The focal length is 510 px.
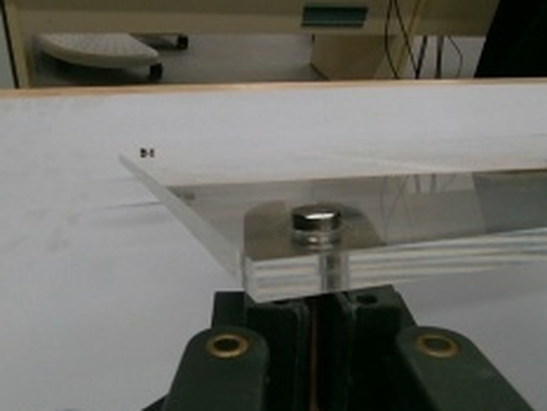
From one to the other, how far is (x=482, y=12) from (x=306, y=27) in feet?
1.751

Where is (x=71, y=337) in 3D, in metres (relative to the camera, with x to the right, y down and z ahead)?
(-0.090, 0.059, 0.220)

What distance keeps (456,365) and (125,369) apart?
0.174 meters

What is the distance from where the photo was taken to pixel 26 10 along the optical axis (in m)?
1.255

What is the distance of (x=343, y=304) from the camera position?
0.268 ft

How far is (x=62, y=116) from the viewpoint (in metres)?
0.378

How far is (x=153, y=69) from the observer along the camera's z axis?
75.09 inches

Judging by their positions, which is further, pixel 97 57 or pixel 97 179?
pixel 97 57

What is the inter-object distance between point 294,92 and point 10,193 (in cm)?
26.4

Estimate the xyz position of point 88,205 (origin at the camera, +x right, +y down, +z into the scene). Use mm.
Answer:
(-110, 0, 297)

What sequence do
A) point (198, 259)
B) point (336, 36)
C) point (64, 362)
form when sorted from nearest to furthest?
point (64, 362), point (198, 259), point (336, 36)

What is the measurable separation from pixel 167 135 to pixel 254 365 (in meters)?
0.328

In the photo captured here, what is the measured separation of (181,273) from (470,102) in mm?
367

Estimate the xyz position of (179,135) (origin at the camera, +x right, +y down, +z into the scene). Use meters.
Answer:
(-0.070, -0.052, 0.381)

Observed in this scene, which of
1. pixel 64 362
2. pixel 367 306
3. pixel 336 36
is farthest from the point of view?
pixel 336 36

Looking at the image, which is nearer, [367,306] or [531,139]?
[367,306]

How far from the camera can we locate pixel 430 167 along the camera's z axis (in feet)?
1.281

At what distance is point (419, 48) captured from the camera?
5.853 feet

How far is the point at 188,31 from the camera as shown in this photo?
4.786 feet

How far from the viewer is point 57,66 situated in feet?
5.963

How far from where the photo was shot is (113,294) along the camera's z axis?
0.800 ft

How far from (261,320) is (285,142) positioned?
0.321 m

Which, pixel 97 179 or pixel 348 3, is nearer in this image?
pixel 97 179
